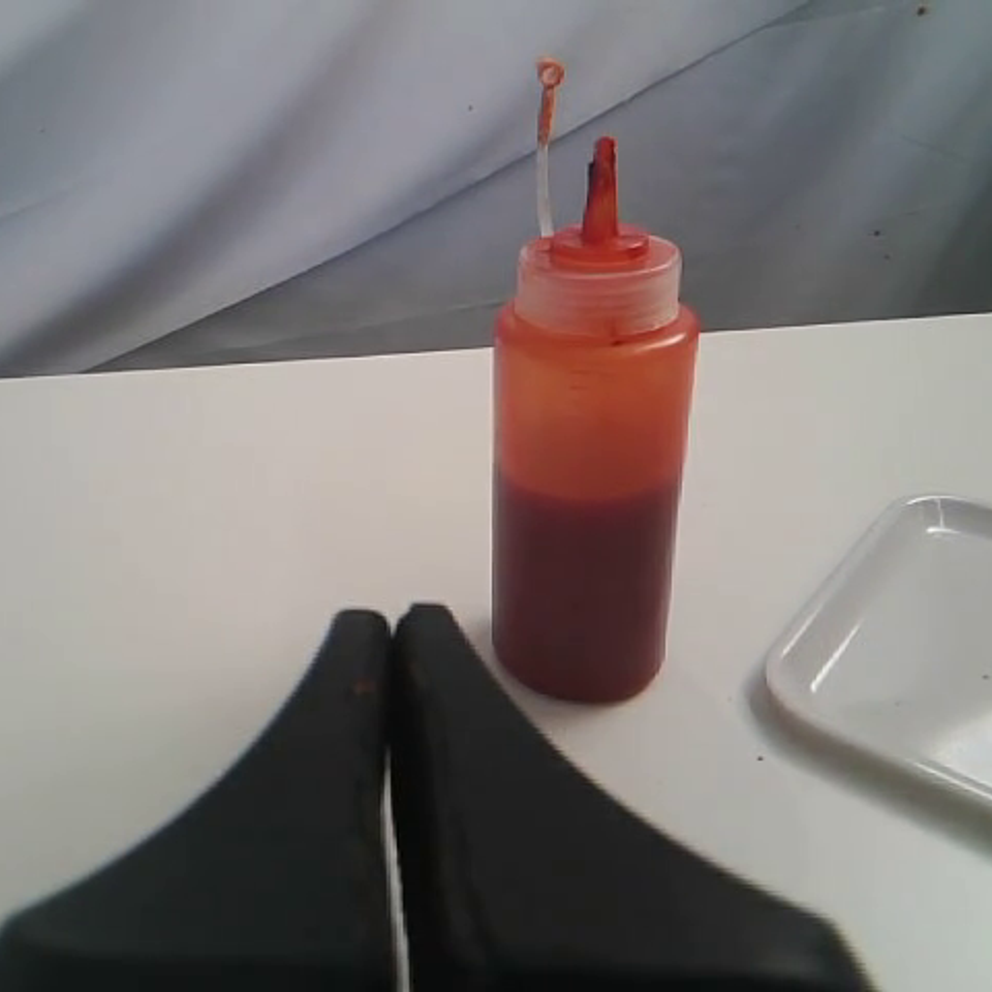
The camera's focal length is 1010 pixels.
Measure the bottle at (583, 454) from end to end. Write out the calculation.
True size ~ 20.0 cm
Edge pixels: (558, 697), (615, 156)
Size in the image = sqrt((615 - 558)**2 + (697 - 156)**2) = 544 px
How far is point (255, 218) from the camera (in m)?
1.182
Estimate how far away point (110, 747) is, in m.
0.385
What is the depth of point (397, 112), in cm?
112.5
